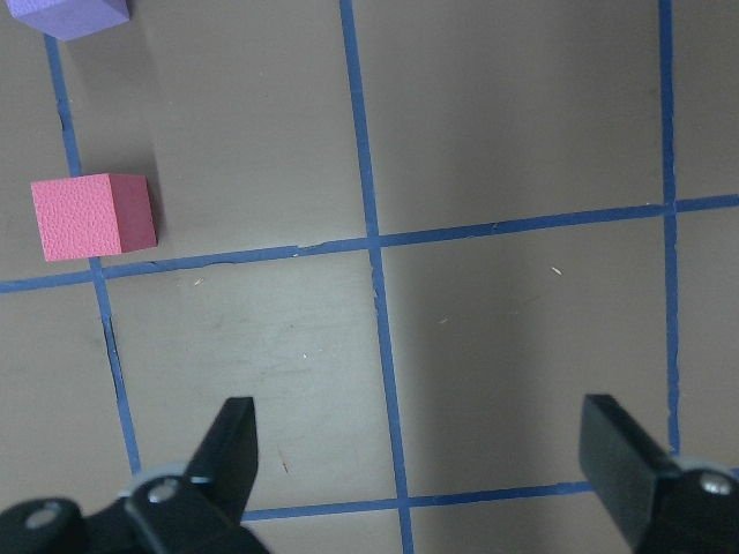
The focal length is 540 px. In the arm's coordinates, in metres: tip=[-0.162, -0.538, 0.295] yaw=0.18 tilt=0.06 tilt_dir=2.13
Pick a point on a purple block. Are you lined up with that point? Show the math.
Purple block: pixel (67, 20)
Going straight down, the gripper lands at: (409, 270)
Offset right in the image: about -0.249 m
Offset up in the image: about 0.192 m
Image right, in the arm's axes = (cos(yaw), sin(yaw)) = (cos(0.18), sin(0.18)) = (0.984, 0.179)
Image up, in the arm's axes = (-sin(yaw), cos(yaw)) = (-0.179, 0.984)
Move = offset right * image right + offset up * image up = -0.249 * (0.984, 0.179) + 0.192 * (-0.179, 0.984) = (-0.279, 0.144) m
Target = tip + move = (-0.162, -0.538) + (-0.279, 0.144) = (-0.441, -0.394) m
Distance to move = sqrt((-0.279)^2 + 0.144^2) = 0.314 m
Lined up (within 0.02 m)? 0.314 >= 0.02, so no
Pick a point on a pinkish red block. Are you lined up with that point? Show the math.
Pinkish red block: pixel (90, 216)
Going straight down, the gripper lands at: (409, 270)
Offset right in the image: about -0.232 m
Offset up in the image: about 0.049 m
Image right, in the arm's axes = (cos(yaw), sin(yaw)) = (cos(0.18), sin(0.18)) = (0.984, 0.179)
Image up, in the arm's axes = (-sin(yaw), cos(yaw)) = (-0.179, 0.984)
Move = offset right * image right + offset up * image up = -0.232 * (0.984, 0.179) + 0.049 * (-0.179, 0.984) = (-0.237, 0.007) m
Target = tip + move = (-0.162, -0.538) + (-0.237, 0.007) = (-0.399, -0.531) m
Distance to move = sqrt((-0.237)^2 + 0.007^2) = 0.237 m
Lined up (within 0.02 m)? 0.237 >= 0.02, so no
